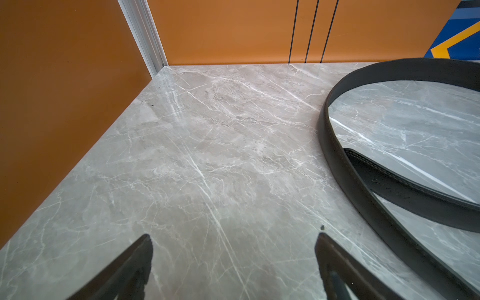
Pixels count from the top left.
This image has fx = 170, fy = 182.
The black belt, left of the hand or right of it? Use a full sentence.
With respect to the fingers, the black belt is located on the right.
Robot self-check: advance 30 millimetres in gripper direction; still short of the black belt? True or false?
True.
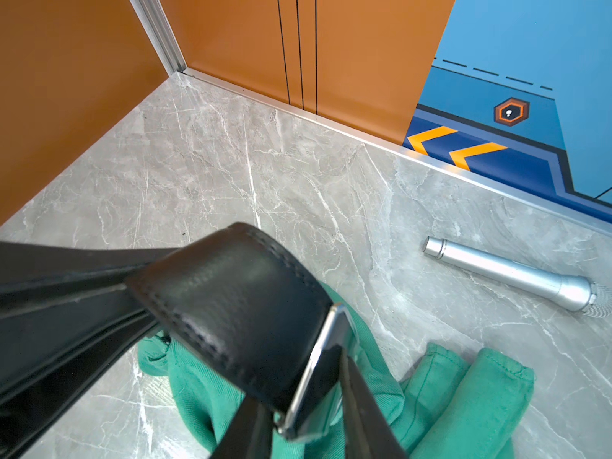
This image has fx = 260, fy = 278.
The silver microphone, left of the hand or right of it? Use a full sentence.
With respect to the fingers, the silver microphone is located on the right.
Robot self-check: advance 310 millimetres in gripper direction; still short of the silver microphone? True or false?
False.
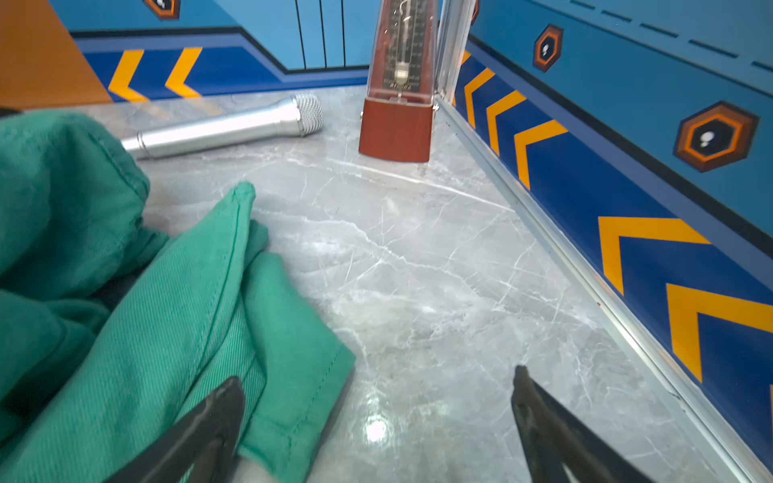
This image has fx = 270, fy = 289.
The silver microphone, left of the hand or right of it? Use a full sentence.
With respect to the fingers, the silver microphone is located on the left.
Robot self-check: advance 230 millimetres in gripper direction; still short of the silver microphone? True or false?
True.
